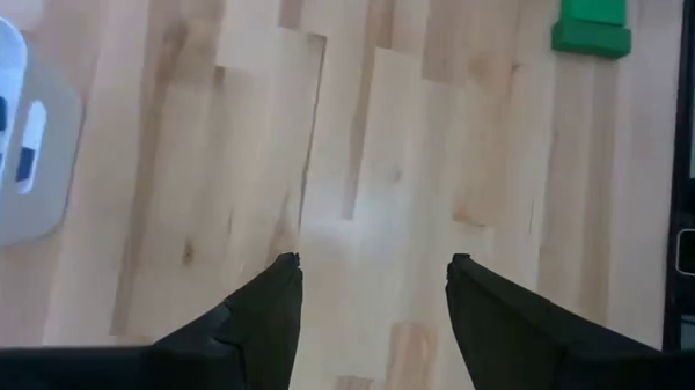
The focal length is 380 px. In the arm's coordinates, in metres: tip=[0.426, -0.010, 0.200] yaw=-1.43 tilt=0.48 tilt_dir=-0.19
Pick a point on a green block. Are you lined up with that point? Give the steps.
Green block: at (589, 38)
Spot straight below the gripper: (313, 254)
Gap right in the image ≈ 0.258 m
Gap up in the image ≈ 0.200 m
Image right, in the arm's axes = (cos(yaw), sin(yaw)) = (cos(-1.43), sin(-1.43)) = (0.140, -0.990)
Image up, in the arm's axes = (-sin(yaw), cos(yaw)) = (0.990, 0.140)
Move = gap right × image right + gap up × image up = 0.258 × (0.140, -0.990) + 0.200 × (0.990, 0.140) = (0.234, -0.227) m
Goal = tip + move = (0.426, -0.010) + (0.234, -0.227) = (0.660, -0.237) m
Length of the move = √(0.234² + (-0.227)²) = 0.326 m
Lined up (within 0.02 m)? 0.326 ≥ 0.02, so no
